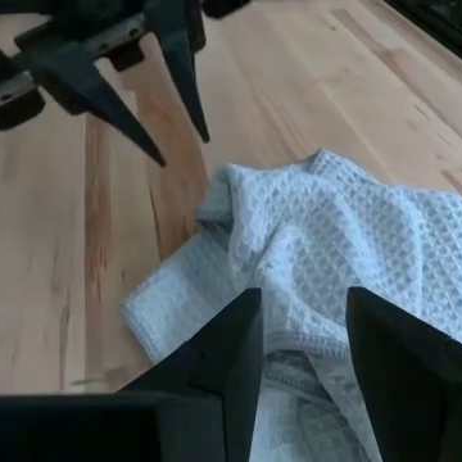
How far laterally do the gripper fingers have to travel to be aligned with the towel @ (347,244), in cm? No need to be exact.
3 centimetres to the right

Distance the end effector must still advance to draw level with the towel @ (347,244), in cm? No need to be exact.
10 centimetres

